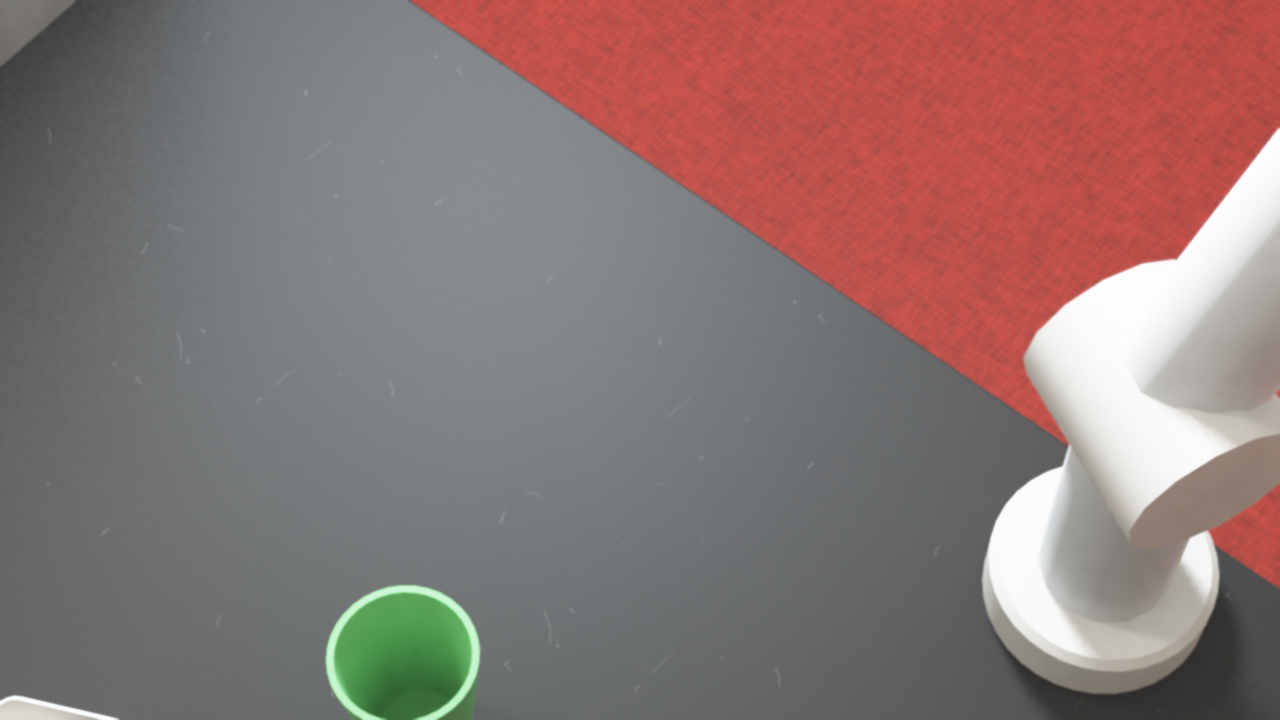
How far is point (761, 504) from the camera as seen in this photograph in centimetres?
122.8

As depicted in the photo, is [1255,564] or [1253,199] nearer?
[1253,199]

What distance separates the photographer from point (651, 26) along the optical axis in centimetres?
222.1

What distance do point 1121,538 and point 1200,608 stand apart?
0.101 meters

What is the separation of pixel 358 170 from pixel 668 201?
0.163m

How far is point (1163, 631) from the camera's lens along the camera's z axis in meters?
1.156

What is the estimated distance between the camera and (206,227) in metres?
1.307

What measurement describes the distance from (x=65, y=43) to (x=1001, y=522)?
1.862ft

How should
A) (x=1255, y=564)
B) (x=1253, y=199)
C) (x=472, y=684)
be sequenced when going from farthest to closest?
1. (x=1255, y=564)
2. (x=472, y=684)
3. (x=1253, y=199)

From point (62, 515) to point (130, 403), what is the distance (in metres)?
0.067

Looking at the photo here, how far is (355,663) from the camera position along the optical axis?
112.3 cm

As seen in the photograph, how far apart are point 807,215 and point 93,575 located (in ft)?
3.353

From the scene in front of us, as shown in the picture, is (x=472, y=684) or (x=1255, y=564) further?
(x=1255, y=564)

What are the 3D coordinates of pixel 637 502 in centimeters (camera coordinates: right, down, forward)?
(-0.1, 6.9, 122.9)

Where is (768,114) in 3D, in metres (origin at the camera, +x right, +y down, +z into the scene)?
(0.110, -0.211, 2.175)

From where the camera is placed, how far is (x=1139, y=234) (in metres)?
2.113

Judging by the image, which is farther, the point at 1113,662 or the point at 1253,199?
the point at 1113,662

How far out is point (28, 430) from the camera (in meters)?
1.250

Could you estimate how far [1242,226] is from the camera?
94.1 centimetres

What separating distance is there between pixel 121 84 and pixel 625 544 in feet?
1.254

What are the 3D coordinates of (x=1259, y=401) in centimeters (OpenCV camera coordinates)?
(24.3, 1.6, 99.5)

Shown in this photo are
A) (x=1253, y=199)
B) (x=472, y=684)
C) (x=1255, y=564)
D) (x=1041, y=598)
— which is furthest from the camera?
(x=1255, y=564)

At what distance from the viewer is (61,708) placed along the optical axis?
1.170 m
